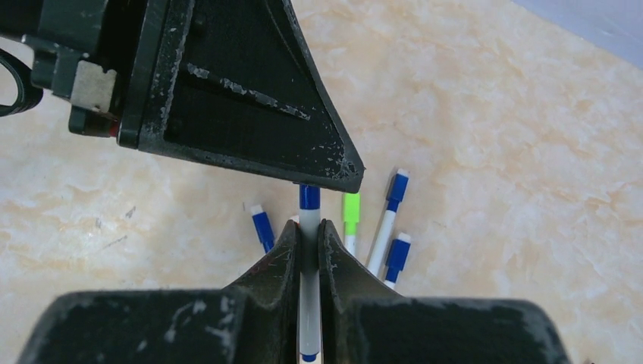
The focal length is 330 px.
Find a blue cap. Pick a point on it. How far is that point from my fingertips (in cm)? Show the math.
Where the fingertips would meet: at (312, 229), depth ≈ 14.9 cm
Blue cap: at (400, 180), depth ≈ 28.2 cm
Forward = object depth - fingertip depth = 28.2 - 14.9 = 13.3 cm
Right of the fingertips ≈ 7.2 cm
Down from the fingertips ≈ -2.4 cm
Total distance = √(forward² + right² + down²) = √(13.3² + 7.2² + (-2.4)²) = 15.3 cm
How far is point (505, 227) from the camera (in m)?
0.294
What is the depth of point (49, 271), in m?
0.249
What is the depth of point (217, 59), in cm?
9.8
